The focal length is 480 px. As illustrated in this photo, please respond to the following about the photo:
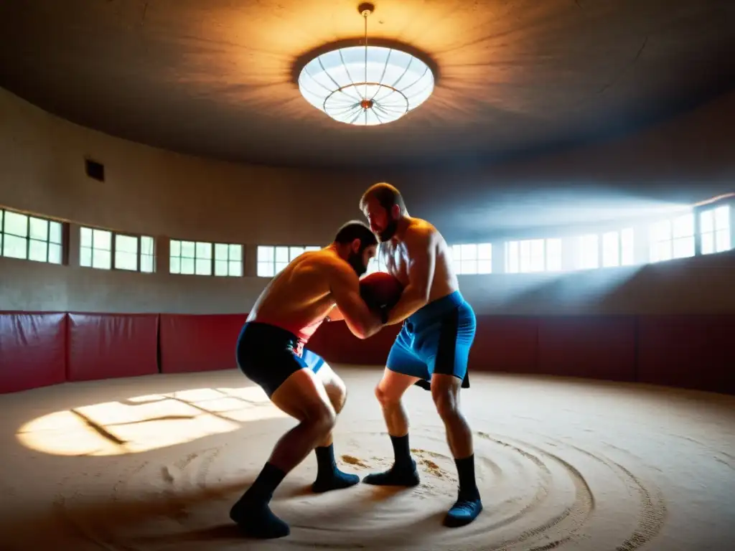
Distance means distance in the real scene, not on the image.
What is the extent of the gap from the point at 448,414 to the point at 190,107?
5638 millimetres

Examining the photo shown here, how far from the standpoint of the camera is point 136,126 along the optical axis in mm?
7027

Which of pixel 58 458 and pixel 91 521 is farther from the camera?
pixel 58 458

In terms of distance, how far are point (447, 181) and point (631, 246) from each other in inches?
124

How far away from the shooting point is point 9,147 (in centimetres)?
606

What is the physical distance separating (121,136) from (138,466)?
6.22m

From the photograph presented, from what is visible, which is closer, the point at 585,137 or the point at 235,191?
the point at 585,137

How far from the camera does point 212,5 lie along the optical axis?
408 centimetres

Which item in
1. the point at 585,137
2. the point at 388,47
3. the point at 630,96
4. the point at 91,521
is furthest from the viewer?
the point at 585,137

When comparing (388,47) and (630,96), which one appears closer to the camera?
(388,47)

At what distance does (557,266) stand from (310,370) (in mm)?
7195

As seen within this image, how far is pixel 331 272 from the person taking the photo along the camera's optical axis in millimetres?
2197

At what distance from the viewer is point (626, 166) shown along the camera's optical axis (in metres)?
7.02

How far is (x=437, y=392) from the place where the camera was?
2.22 meters

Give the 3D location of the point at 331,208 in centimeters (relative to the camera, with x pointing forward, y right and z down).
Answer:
(892, -67, -124)

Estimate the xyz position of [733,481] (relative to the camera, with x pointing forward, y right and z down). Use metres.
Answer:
(2.52, 1.91, 1.08)

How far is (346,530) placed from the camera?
1.94 metres

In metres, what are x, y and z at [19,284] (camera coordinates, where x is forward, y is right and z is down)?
(6.11, -4.40, 0.11)

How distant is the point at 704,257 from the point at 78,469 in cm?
699

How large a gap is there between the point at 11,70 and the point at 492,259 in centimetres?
751

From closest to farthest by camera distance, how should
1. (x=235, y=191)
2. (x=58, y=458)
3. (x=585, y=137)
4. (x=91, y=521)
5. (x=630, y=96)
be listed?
(x=91, y=521), (x=58, y=458), (x=630, y=96), (x=585, y=137), (x=235, y=191)

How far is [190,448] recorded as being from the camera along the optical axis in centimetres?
319

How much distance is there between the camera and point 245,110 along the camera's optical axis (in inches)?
250
